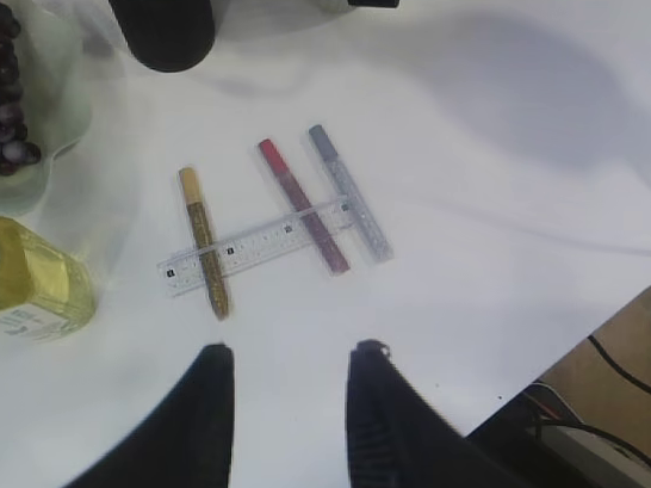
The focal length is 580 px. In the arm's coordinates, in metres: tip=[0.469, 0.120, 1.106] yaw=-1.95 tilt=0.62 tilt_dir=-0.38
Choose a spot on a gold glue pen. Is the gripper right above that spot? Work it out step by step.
Gold glue pen: at (191, 189)
Going straight down, the gripper lands at: (286, 382)
Offset right in the picture ≈ -0.080 m
Offset up in the picture ≈ 0.154 m
Picture right, in the arm's axes = (cos(yaw), sin(yaw)) = (cos(-1.95), sin(-1.95)) = (-0.370, -0.929)
Picture up, in the arm's axes = (-sin(yaw), cos(yaw)) = (0.929, -0.370)
Move = offset right * picture right + offset up * picture up = -0.080 * (-0.370, -0.929) + 0.154 * (0.929, -0.370) = (0.173, 0.017) m
Target = tip + move = (0.469, 0.120) + (0.173, 0.017) = (0.642, 0.137) m
Length of the move = sqrt(0.173^2 + 0.017^2) = 0.174 m
Lined up (within 0.02 m)? 0.174 >= 0.02, so no
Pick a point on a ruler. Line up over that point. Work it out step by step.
Ruler: at (260, 244)
Going straight down, the gripper lands at: (286, 382)
Offset right in the picture ≈ -0.022 m
Offset up in the picture ≈ 0.109 m
Picture right, in the arm's axes = (cos(yaw), sin(yaw)) = (cos(-1.95), sin(-1.95)) = (-0.370, -0.929)
Picture up, in the arm's axes = (-sin(yaw), cos(yaw)) = (0.929, -0.370)
Move = offset right * picture right + offset up * picture up = -0.022 * (-0.370, -0.929) + 0.109 * (0.929, -0.370) = (0.109, -0.020) m
Target = tip + move = (0.469, 0.120) + (0.109, -0.020) = (0.578, 0.100) m
Length of the move = sqrt(0.109^2 + (-0.020)^2) = 0.111 m
Lined up already (within 0.02 m)? 0.111 >= 0.02, so no
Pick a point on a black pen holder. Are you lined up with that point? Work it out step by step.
Black pen holder: at (167, 29)
Going straight down, the gripper lands at: (286, 382)
Offset right in the picture ≈ -0.095 m
Offset up in the picture ≈ 0.267 m
Picture right, in the arm's axes = (cos(yaw), sin(yaw)) = (cos(-1.95), sin(-1.95)) = (-0.370, -0.929)
Picture up, in the arm's axes = (-sin(yaw), cos(yaw)) = (0.929, -0.370)
Move = offset right * picture right + offset up * picture up = -0.095 * (-0.370, -0.929) + 0.267 * (0.929, -0.370) = (0.283, -0.011) m
Target = tip + move = (0.469, 0.120) + (0.283, -0.011) = (0.752, 0.109) m
Length of the move = sqrt(0.283^2 + (-0.011)^2) = 0.283 m
Lined up (within 0.02 m)? 0.283 >= 0.02, so no
